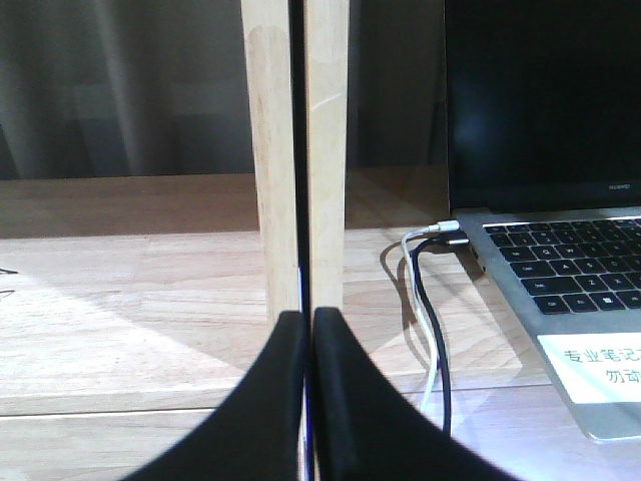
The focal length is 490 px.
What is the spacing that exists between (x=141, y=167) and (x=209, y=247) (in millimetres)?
292

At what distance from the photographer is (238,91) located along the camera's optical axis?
62.6cm

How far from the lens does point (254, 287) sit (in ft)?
1.230

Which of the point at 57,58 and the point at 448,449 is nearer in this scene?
the point at 448,449

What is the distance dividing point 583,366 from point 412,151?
1.327ft

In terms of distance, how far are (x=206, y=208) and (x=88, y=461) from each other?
234 millimetres

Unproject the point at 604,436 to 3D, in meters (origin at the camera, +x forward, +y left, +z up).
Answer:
(0.254, -0.150, -0.110)

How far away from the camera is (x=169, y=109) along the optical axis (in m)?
0.630

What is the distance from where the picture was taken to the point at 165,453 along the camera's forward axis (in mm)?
64

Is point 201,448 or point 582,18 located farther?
point 582,18

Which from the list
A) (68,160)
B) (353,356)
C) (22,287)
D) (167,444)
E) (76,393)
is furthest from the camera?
(68,160)

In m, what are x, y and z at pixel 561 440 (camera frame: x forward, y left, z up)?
(0.341, -0.172, -0.150)

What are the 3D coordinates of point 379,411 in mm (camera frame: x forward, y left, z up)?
(76, -11, -29)

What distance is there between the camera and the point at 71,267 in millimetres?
404

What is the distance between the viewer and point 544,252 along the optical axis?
15.21 inches

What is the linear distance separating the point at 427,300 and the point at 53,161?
0.535m

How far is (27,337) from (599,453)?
402mm

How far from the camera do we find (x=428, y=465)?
0.061 meters

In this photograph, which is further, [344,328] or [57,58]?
[57,58]

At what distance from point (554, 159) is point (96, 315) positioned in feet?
1.307

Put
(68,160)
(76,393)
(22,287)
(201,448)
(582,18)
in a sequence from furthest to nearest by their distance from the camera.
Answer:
(68,160) → (582,18) → (22,287) → (76,393) → (201,448)

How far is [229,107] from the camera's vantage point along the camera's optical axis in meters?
0.634

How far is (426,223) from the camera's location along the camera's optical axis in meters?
0.454
